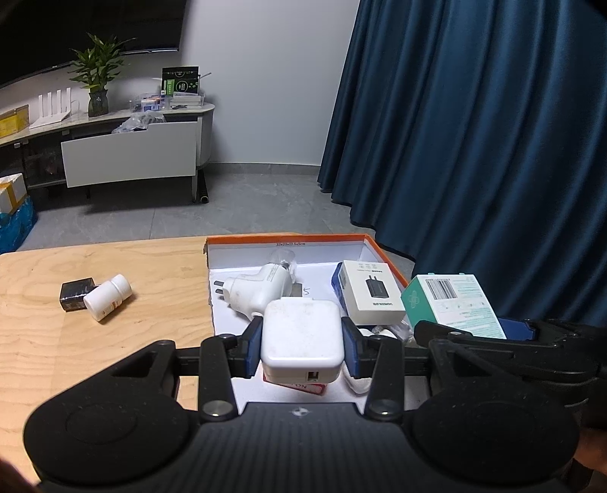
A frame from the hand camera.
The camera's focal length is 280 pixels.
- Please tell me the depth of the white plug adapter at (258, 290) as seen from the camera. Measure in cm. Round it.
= 28
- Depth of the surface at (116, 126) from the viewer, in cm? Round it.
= 87
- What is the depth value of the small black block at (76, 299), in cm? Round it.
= 24
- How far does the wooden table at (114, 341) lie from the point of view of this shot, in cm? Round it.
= 24
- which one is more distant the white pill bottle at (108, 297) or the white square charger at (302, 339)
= white pill bottle
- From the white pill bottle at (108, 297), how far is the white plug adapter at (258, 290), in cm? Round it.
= 17
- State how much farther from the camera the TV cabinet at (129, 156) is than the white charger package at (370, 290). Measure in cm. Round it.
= 61
